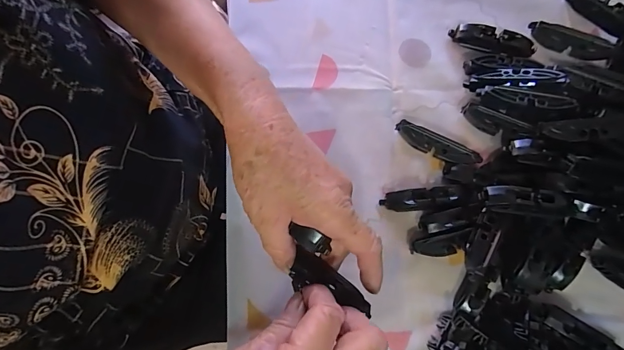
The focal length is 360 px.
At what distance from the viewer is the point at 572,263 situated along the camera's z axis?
306 mm

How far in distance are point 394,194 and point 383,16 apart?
18.3cm

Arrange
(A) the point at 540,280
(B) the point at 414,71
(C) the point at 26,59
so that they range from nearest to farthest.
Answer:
(C) the point at 26,59 < (A) the point at 540,280 < (B) the point at 414,71

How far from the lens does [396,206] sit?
1.078 ft

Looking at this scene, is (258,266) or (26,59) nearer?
(26,59)

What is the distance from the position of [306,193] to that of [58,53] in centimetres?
18.0

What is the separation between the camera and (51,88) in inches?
8.97

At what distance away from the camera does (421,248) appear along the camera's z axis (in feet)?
1.022

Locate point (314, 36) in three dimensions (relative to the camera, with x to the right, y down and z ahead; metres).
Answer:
(0.002, -0.141, 0.361)

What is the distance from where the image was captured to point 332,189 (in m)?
0.222

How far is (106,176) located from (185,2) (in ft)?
0.450

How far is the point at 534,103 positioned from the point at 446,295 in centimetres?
18.4

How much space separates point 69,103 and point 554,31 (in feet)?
1.385

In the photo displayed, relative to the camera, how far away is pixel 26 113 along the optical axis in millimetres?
218

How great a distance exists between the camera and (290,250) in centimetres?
24.5

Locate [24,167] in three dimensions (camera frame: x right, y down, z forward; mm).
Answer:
(-179, -5, 221)

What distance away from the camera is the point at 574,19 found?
1.193ft

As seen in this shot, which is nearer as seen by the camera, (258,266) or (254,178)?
(254,178)

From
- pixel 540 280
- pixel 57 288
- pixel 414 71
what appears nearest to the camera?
pixel 57 288

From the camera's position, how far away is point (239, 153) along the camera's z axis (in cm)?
21.9

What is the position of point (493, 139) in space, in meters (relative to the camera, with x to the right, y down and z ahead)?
(0.173, -0.034, 0.340)

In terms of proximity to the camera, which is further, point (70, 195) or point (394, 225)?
point (394, 225)

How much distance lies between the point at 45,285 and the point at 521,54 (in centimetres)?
44.0
